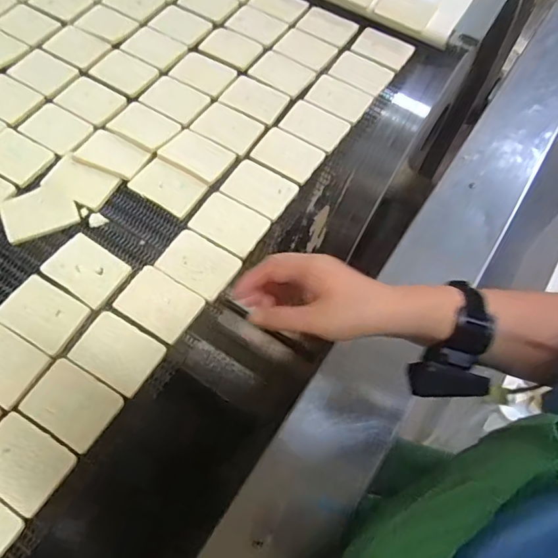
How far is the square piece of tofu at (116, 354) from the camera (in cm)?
47.3
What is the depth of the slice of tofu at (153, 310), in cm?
49.8
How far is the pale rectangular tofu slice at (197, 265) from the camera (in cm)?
52.1
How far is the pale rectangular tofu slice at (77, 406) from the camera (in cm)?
44.8
